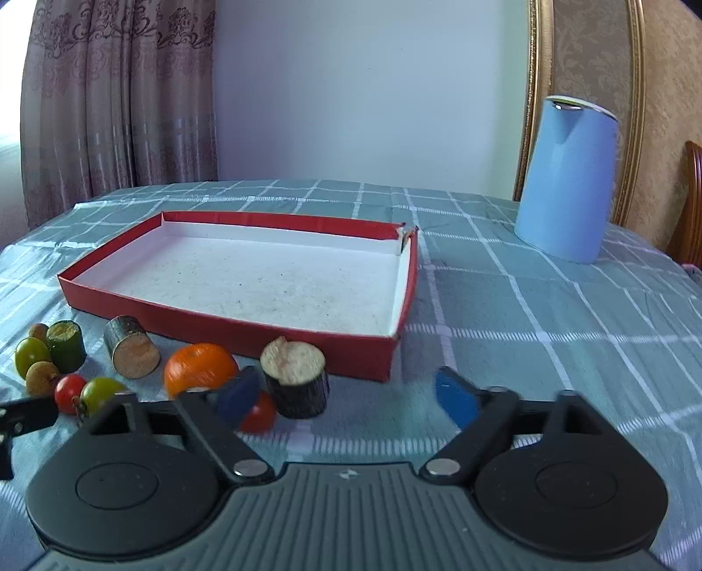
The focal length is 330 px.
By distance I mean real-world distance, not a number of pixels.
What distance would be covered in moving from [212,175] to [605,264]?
148.0cm

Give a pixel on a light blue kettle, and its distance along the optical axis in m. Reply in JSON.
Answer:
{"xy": [566, 177], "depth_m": 0.360}

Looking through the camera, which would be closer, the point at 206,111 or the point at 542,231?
the point at 542,231

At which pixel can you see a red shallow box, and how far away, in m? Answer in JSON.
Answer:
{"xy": [219, 320], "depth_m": 0.199}

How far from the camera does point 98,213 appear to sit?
0.512 m

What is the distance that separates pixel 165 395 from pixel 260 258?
19.2cm

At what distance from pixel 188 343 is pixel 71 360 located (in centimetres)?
10.0

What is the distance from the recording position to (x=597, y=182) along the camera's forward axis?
340mm

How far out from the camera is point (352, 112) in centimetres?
105.1

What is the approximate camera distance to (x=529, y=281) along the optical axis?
0.327m

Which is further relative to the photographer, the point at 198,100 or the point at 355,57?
the point at 198,100

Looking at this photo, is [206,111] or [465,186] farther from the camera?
[206,111]

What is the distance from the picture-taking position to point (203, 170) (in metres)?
1.320

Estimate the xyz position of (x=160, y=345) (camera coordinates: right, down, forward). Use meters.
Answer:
(-0.140, 0.039, 0.216)

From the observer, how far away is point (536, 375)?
205mm

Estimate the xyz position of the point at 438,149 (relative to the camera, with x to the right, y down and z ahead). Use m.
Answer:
(0.308, -0.490, 1.016)

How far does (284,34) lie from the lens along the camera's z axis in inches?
37.77

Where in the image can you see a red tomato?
(260, 415)

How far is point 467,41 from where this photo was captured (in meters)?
0.791

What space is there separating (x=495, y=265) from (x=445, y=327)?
6.00 inches
